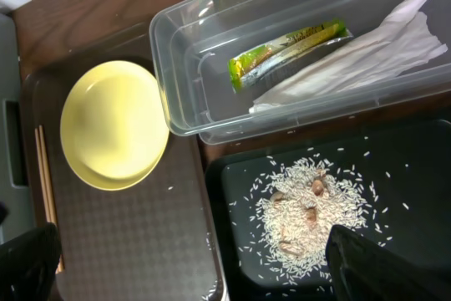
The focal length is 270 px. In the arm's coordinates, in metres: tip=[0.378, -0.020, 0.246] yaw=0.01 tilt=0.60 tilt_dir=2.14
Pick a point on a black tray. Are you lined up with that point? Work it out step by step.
Black tray: at (419, 145)
Going straight down, the gripper lands at: (261, 191)
Error right in the image ≈ 0.161 m
Error up in the image ≈ 0.052 m
Image right, in the arm's axes = (cos(yaw), sin(yaw)) = (cos(0.01), sin(0.01)) = (1.000, 0.010)
Image up, in the arm's axes = (-sin(yaw), cos(yaw)) = (-0.010, 1.000)
Move = error right × image right + error up × image up = 0.161 × (1.000, 0.010) + 0.052 × (-0.010, 1.000) = (0.160, 0.054) m
Target = tip + move = (0.378, -0.020) + (0.160, 0.054) = (0.538, 0.034) m
Length of the move = √(0.160² + 0.054²) = 0.169 m
Lined up (within 0.02 m)? 0.169 ≥ 0.02, so no
